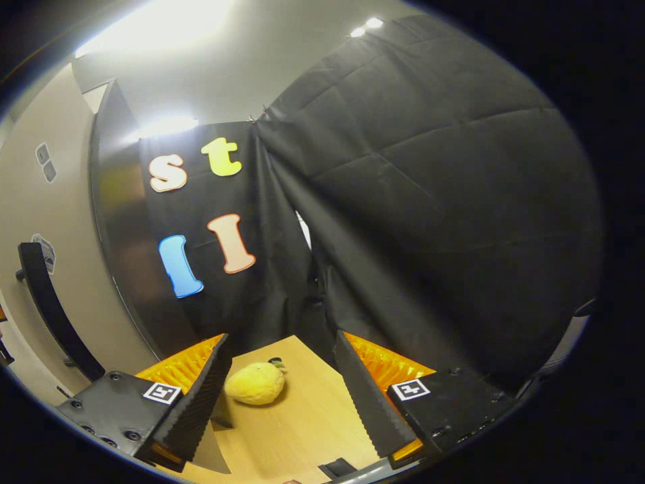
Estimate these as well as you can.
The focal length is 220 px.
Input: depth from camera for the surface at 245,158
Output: 44.1 inches
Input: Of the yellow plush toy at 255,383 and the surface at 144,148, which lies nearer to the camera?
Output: the yellow plush toy at 255,383
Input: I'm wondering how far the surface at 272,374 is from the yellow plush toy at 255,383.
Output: 2.6 inches
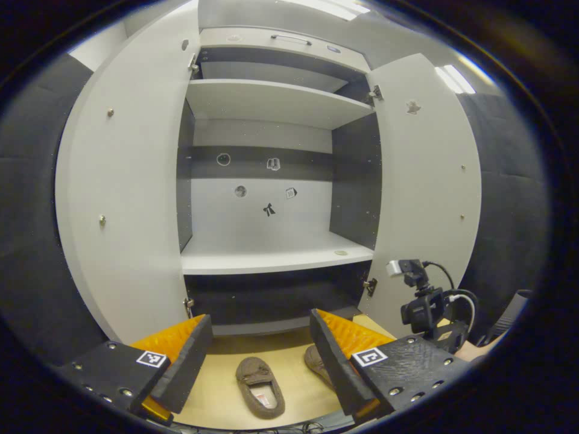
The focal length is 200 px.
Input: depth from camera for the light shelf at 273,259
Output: 15.2 inches
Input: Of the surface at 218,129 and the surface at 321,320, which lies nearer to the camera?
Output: the surface at 321,320
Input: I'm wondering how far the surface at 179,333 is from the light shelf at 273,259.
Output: 11.8 inches
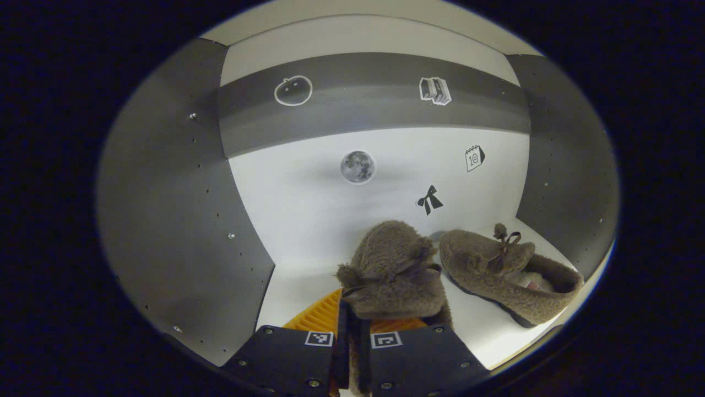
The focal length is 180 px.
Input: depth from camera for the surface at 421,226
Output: 9.8 inches
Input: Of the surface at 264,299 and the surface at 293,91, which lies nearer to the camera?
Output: the surface at 293,91
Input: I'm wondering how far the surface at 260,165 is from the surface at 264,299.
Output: 8.6 inches
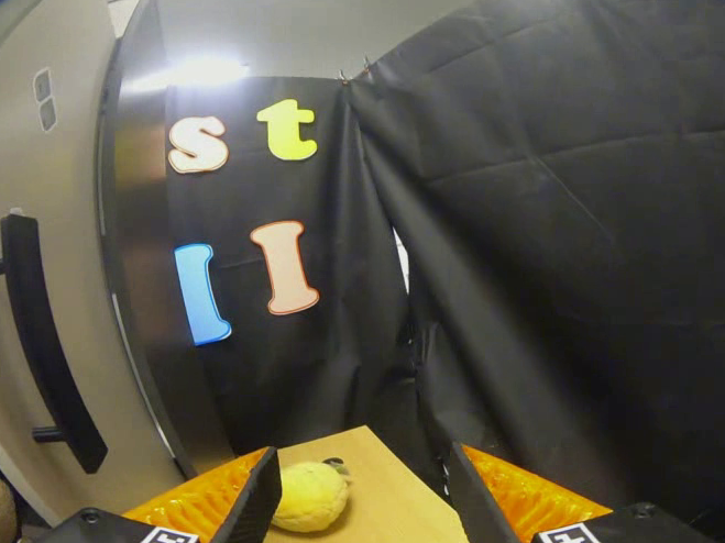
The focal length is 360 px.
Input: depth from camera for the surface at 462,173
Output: 31.6 inches
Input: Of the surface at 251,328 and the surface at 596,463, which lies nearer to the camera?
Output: the surface at 596,463
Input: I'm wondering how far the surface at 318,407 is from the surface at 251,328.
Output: 14.9 inches
